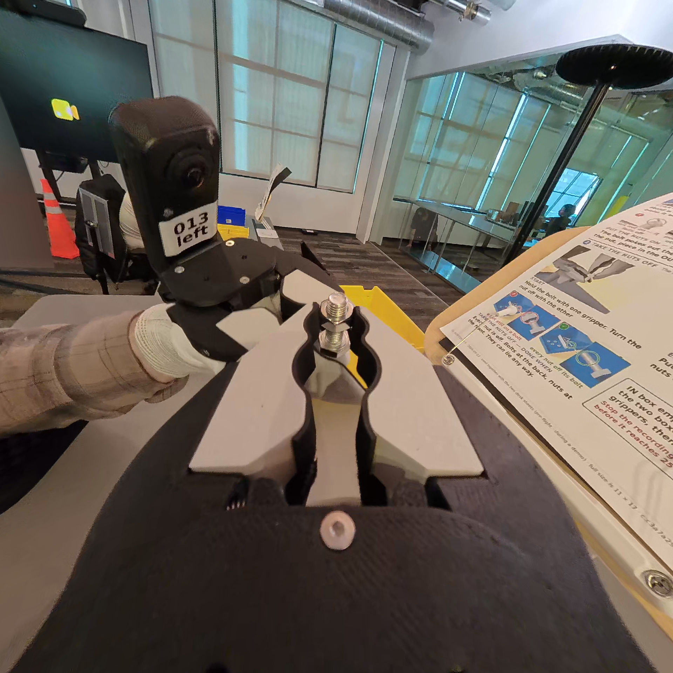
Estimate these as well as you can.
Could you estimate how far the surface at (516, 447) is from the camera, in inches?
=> Roughly 3 inches
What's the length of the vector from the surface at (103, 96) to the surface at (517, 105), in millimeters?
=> Roughly 5944 millimeters
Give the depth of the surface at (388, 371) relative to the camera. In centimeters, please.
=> Roughly 9 centimeters
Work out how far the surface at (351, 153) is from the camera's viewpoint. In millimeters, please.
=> Roughly 4840 millimeters
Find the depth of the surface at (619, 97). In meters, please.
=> Roughly 2.83 meters
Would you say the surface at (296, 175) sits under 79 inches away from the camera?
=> No
